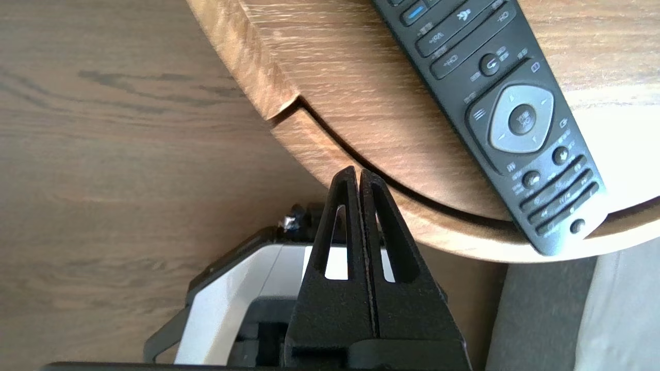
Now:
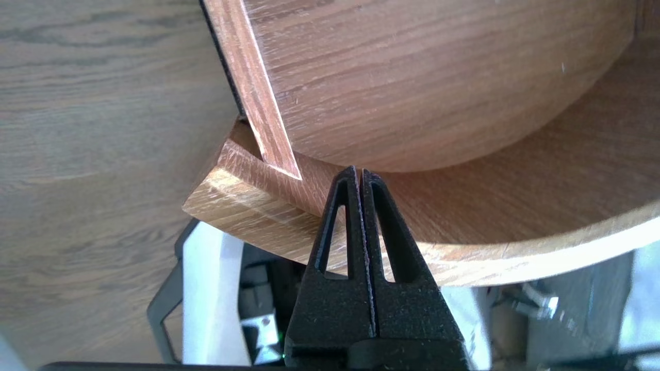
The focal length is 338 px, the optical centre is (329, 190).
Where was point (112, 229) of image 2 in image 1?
[121, 252]
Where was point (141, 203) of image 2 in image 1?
[154, 234]
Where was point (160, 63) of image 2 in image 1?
[207, 122]
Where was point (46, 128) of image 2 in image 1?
[92, 154]
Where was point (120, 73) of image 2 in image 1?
[170, 124]
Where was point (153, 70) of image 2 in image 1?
[199, 127]
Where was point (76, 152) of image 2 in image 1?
[111, 179]
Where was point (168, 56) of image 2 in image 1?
[216, 119]
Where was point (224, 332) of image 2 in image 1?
out of view
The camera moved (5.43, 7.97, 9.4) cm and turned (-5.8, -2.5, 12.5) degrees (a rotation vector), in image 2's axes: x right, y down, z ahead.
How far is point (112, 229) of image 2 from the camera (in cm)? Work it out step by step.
In image 1: (121, 252)
Lens distortion: small
Without the rotation = (121, 252) rotated by (5.8, 2.5, -12.5) degrees = (158, 256)
Disparity in x = 158 - 112 = 46 px
Pixels from centre = 158 - 329 = -171 px
Depth = (focal length * move right - pixels from centre * move ahead) / disparity = (338 * 5.43 - (-171) * 9.4) / 46 = (1835.34 - (-1607.4)) / 46 = 3442.74 / 46 = 74.8 cm
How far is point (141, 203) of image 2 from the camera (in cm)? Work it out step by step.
In image 1: (154, 234)
Lens distortion: small
Without the rotation = (154, 234) rotated by (5.8, 2.5, -12.5) degrees = (184, 233)
Disparity in x = 184 - 141 = 43 px
Pixels from centre = 184 - 329 = -145 px
Depth = (focal length * move right - pixels from centre * move ahead) / disparity = (338 * 5.43 - (-145) * 9.4) / 43 = (1835.34 - (-1363)) / 43 = 3198.34 / 43 = 74.4 cm
